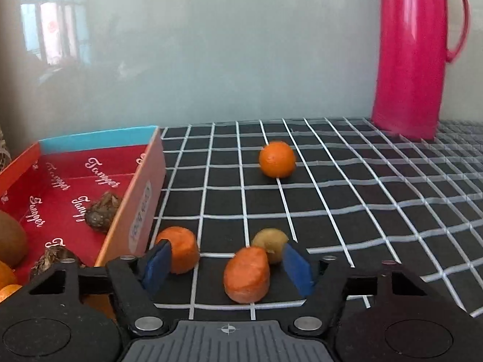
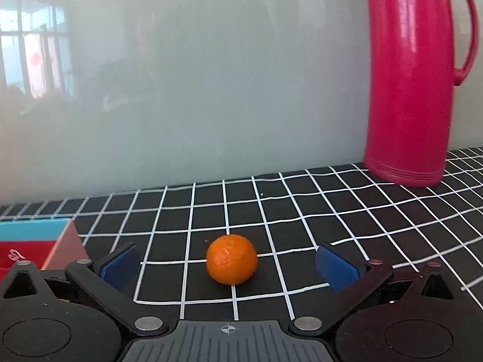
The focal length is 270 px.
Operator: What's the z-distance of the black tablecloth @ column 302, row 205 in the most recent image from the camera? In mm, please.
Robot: 292 mm
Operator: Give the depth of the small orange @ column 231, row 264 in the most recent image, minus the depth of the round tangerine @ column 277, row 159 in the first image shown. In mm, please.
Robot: -88 mm
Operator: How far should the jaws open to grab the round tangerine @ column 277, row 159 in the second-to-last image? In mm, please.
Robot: 41 mm
